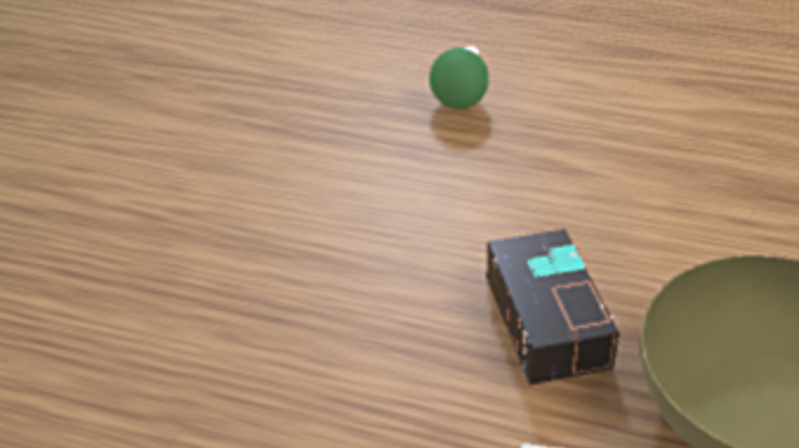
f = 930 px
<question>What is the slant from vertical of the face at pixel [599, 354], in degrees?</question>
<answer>0°</answer>
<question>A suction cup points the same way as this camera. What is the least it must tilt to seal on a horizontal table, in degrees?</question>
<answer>51°</answer>
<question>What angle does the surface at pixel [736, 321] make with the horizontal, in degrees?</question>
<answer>38°</answer>
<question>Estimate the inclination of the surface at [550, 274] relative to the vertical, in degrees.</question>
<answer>90°</answer>
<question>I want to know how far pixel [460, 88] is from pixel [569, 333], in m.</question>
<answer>0.242 meters</answer>
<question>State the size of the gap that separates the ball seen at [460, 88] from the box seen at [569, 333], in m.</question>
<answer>0.161 meters</answer>
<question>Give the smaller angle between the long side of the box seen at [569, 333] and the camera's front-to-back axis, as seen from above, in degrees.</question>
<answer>9°</answer>
